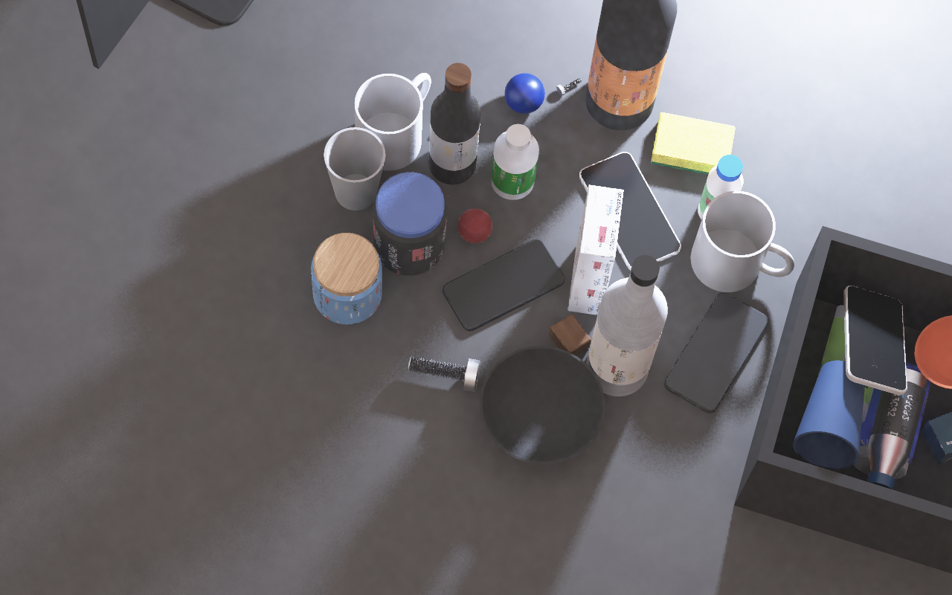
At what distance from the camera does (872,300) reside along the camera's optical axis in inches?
96.95

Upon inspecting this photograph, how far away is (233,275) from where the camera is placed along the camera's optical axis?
2578 millimetres

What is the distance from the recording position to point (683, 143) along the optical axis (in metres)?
2.64

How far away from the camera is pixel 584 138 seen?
8.758ft

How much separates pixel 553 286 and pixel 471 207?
0.485ft

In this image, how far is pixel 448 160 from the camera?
2575mm

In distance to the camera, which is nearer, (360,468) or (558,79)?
(360,468)

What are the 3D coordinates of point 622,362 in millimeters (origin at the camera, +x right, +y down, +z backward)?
(168, 75, -2434)

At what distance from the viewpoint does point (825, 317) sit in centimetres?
258.5

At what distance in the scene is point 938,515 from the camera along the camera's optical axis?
2318 millimetres

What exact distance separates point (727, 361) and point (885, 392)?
8.17 inches

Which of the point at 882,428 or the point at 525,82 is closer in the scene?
the point at 882,428

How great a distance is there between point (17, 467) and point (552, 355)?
25.33 inches

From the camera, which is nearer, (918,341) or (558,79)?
(918,341)

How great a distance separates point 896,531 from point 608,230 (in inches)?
18.66

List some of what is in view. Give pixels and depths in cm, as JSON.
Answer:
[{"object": "ball", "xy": [474, 225], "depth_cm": 257.2}, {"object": "jar", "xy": [410, 223], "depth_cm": 248.0}]

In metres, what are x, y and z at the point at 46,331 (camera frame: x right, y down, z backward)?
(-0.516, 0.041, -2.540)

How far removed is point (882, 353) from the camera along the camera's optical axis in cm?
240.6
